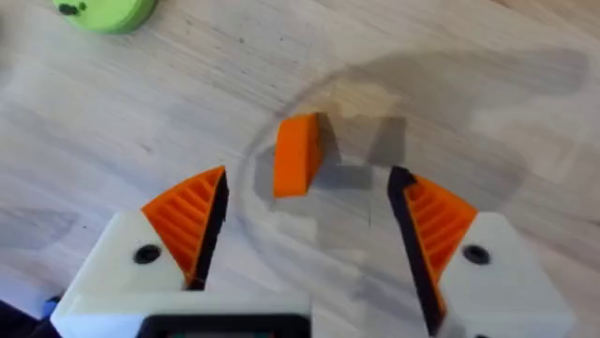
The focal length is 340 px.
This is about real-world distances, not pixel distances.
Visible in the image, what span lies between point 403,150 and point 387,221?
0.06 m

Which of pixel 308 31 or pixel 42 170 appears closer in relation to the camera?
pixel 308 31

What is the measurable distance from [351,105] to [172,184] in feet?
0.56

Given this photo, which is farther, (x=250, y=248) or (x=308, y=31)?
(x=250, y=248)

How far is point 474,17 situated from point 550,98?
7.8cm

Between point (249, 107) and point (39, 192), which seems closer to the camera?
point (249, 107)

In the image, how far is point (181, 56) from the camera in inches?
11.00

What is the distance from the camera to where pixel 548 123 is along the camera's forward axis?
245 millimetres

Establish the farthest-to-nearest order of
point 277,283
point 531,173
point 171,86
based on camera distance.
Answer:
point 277,283
point 171,86
point 531,173

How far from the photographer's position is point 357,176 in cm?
27.7

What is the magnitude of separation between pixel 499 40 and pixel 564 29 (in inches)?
1.61

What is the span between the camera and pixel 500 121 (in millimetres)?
250

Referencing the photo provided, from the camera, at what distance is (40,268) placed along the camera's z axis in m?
0.35

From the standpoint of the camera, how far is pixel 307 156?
211 millimetres

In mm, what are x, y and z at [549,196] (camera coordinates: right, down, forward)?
(183, 24, 256)

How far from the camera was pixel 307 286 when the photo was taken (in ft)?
1.01

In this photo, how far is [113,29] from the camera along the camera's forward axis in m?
0.27

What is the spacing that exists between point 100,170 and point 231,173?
0.414ft

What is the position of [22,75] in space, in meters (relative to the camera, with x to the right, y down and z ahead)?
(-0.253, -0.079, 0.307)

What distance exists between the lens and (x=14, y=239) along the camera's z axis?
35.0cm

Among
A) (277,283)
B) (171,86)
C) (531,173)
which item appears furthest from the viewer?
(277,283)

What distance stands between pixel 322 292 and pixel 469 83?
21.0cm

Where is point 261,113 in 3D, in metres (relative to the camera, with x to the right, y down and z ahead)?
(-0.035, -0.041, 0.278)
